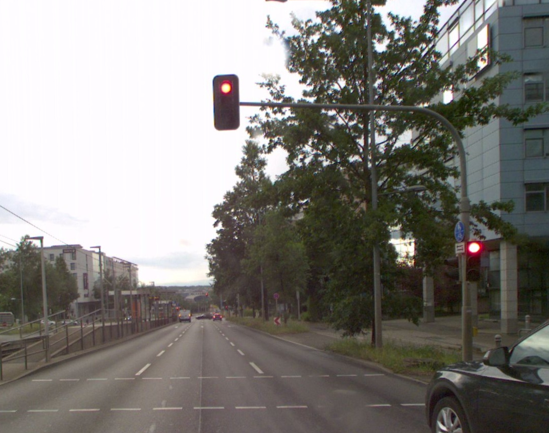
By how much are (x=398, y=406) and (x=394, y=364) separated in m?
5.57

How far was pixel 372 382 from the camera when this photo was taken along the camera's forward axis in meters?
10.9

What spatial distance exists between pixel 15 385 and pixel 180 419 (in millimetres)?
5740

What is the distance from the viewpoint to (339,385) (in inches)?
418

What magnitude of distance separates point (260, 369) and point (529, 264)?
1390 inches

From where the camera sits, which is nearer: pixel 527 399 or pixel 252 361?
pixel 527 399

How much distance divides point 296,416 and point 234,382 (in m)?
3.79

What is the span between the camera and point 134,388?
381 inches

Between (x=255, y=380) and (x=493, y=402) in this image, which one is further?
(x=255, y=380)

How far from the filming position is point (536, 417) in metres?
3.65

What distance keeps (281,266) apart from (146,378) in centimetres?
2613

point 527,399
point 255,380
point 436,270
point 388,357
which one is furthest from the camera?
point 436,270

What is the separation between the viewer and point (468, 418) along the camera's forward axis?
4.51 metres

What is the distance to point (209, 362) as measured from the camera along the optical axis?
1567cm

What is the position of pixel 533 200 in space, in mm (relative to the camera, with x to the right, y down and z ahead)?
(18570, -731, 40981)

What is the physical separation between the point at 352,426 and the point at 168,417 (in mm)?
2644

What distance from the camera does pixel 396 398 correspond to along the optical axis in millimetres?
9099

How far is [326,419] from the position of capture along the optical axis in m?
6.98

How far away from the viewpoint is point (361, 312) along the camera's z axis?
57.8ft

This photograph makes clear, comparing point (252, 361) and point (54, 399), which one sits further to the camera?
point (252, 361)

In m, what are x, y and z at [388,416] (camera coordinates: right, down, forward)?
(1.65, 2.92, 7.24)

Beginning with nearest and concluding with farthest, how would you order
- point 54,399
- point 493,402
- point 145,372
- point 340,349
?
point 493,402 → point 54,399 → point 145,372 → point 340,349

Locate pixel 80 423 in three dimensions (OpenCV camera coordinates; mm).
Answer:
(-2767, 2882, 6365)
